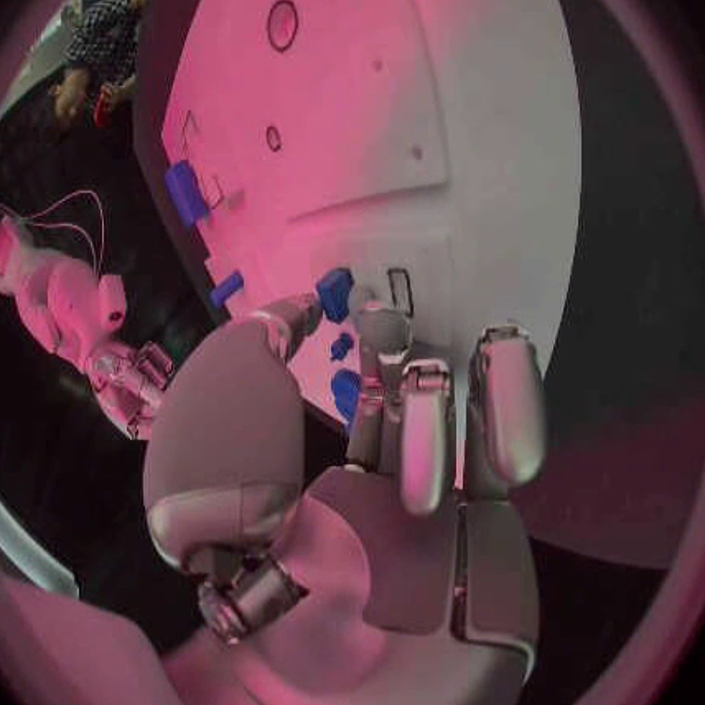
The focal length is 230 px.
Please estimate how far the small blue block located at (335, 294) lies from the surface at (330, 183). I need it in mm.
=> roughly 49 millimeters
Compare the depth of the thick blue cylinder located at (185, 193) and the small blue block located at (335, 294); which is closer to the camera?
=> Should be the small blue block.
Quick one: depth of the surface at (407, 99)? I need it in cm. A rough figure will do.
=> 6 centimeters or so.
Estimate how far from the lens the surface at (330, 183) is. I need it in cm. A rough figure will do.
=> Roughly 10 centimeters.
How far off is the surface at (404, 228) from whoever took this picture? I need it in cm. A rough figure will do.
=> About 10 centimeters from the camera.
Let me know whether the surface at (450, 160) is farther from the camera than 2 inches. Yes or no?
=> Yes
